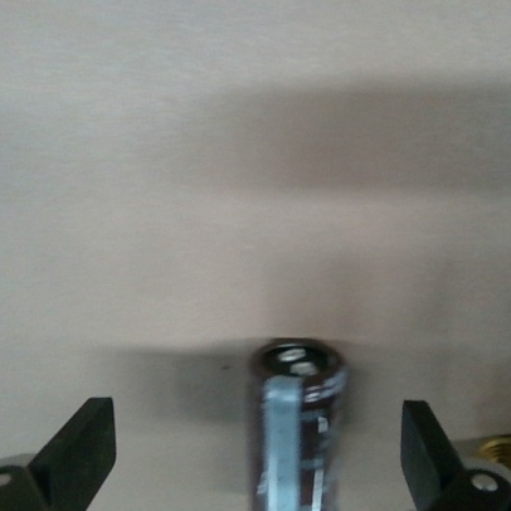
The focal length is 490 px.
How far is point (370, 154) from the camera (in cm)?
14.7
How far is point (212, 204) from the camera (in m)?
0.155
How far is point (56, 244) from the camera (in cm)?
16.4
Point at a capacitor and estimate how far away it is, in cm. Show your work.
Location: (300, 374)
Edge pixels: (249, 437), (336, 440)
Size in pixels = √((336 − 249)² + (440 − 437)²) = 87 px
True size ≈ 2.7 cm
Depth = focal length × true size ÷ size in pixels = 490 × 2.7 ÷ 87 = 15.2 cm
